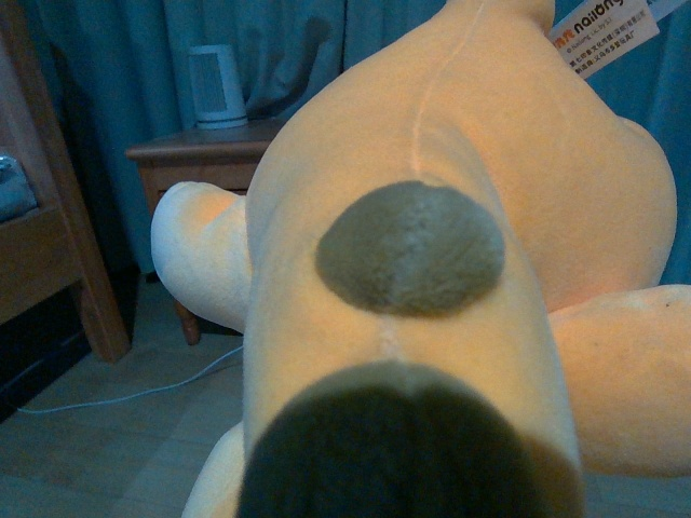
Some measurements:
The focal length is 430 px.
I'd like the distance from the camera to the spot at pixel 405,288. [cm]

7.2 cm

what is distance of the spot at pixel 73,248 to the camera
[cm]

90.3 cm

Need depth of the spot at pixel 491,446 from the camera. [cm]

6.7 cm

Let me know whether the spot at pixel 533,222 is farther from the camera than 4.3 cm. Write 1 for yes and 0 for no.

1

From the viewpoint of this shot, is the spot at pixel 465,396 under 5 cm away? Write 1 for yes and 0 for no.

0

